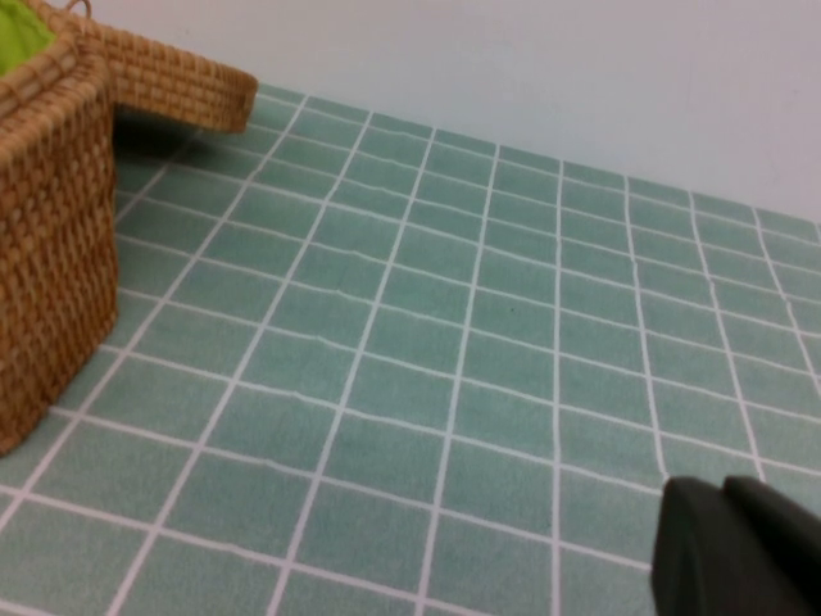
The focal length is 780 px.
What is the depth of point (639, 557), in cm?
33.5
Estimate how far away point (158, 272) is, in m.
0.400
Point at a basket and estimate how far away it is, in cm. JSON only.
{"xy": [163, 80], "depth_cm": 38.4}
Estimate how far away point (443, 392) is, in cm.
38.3
